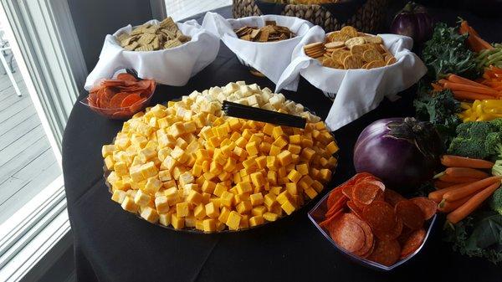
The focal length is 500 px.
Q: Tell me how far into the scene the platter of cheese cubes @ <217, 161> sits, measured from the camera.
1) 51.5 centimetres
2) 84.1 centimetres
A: 2) 84.1 centimetres
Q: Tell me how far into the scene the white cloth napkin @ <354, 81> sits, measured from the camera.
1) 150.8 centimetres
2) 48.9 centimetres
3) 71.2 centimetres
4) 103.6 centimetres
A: 4) 103.6 centimetres
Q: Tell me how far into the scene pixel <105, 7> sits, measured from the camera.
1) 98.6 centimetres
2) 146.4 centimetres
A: 2) 146.4 centimetres
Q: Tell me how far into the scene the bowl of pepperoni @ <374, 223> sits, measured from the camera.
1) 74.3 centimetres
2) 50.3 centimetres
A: 1) 74.3 centimetres
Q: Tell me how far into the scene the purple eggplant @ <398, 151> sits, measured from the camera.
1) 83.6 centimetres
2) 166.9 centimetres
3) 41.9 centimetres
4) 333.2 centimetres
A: 1) 83.6 centimetres
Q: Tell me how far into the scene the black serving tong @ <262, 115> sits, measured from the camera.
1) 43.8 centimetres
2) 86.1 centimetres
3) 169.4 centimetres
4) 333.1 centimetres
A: 2) 86.1 centimetres
